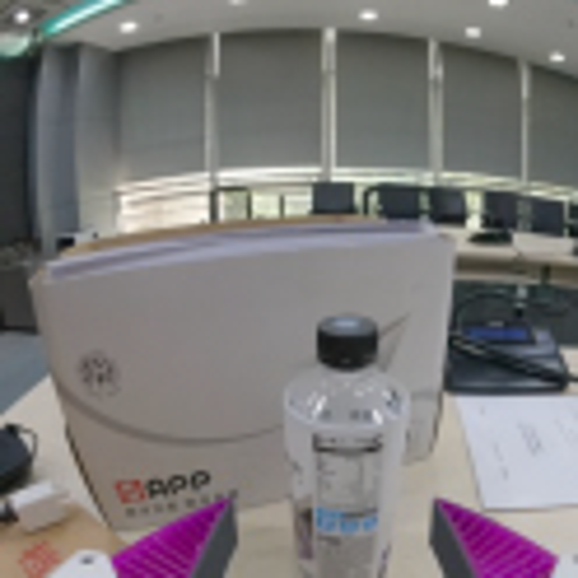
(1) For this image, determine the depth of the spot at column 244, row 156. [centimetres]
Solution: 478.1 cm
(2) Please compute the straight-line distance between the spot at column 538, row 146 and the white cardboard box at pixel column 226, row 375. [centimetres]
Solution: 600.9 cm
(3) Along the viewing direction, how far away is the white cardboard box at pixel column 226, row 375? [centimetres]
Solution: 26.8 cm
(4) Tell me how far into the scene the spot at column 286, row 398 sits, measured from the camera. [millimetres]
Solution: 203 mm
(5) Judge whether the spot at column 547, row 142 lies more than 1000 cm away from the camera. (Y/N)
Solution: N
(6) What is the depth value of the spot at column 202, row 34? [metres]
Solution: 4.218 m
